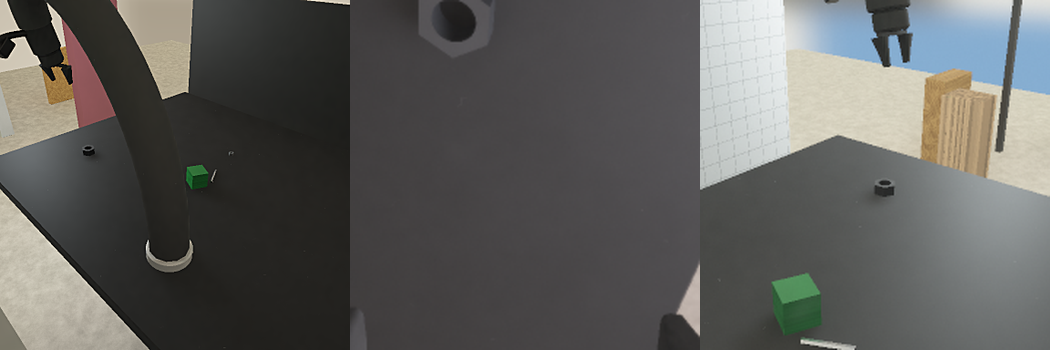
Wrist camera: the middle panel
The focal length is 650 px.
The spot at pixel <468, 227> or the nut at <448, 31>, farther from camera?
The spot at pixel <468, 227>.
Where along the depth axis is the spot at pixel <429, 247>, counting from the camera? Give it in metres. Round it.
0.41 m.
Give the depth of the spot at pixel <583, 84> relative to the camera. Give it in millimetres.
329 mm.
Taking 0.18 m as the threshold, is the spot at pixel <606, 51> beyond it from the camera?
Yep.
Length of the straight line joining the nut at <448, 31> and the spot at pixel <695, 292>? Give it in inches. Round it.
60 in.
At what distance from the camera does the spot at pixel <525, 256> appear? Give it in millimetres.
407 mm.
